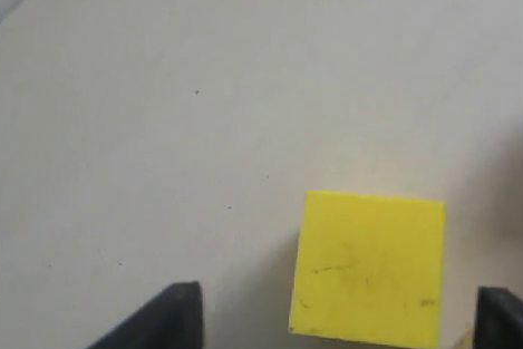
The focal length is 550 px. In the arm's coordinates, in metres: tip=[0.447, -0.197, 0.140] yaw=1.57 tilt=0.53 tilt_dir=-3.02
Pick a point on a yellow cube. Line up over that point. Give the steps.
Yellow cube: at (368, 268)
Spot straight below the gripper: (360, 300)
Error right in the picture ≈ 0.003 m
Error up in the picture ≈ 0.012 m
Picture right, in the arm's axes = (cos(yaw), sin(yaw)) = (cos(1.57), sin(1.57)) = (0.001, 1.000)
Picture up, in the arm's axes = (-sin(yaw), cos(yaw)) = (-1.000, 0.001)
Move = error right * picture right + error up * picture up = 0.003 * (0.001, 1.000) + 0.012 * (-1.000, 0.001) = (-0.012, 0.003) m
New position = tip + move = (0.447, -0.197) + (-0.012, 0.003) = (0.435, -0.194) m
Distance to move = sqrt((-0.012)^2 + 0.003^2) = 0.012 m
Already lined up (within 0.02 m)? 0.012 < 0.02, so yes
